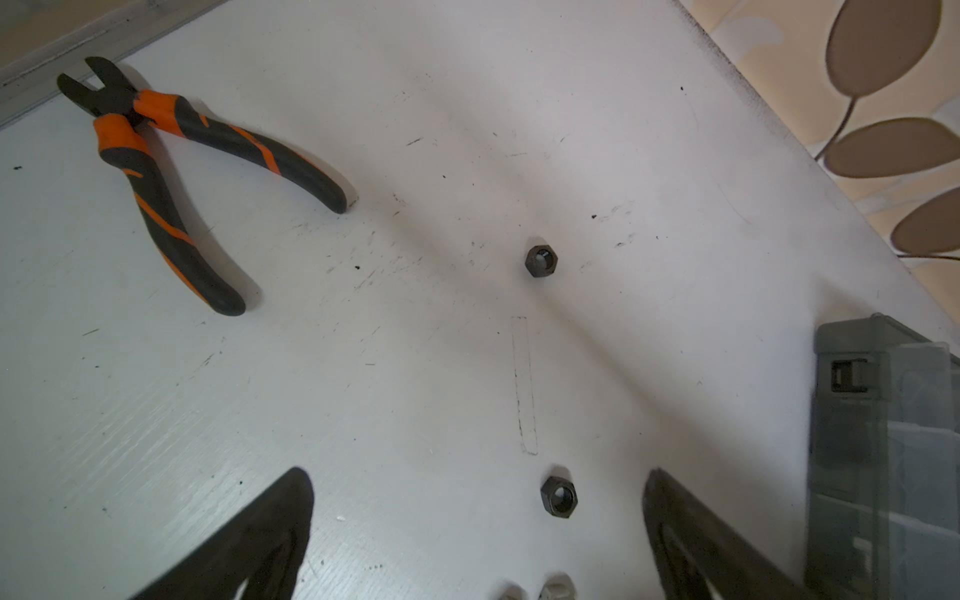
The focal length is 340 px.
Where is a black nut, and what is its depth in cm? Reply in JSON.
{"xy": [558, 492], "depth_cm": 22.8}
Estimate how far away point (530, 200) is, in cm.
26.5
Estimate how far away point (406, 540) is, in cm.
19.9
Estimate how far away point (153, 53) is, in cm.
20.6
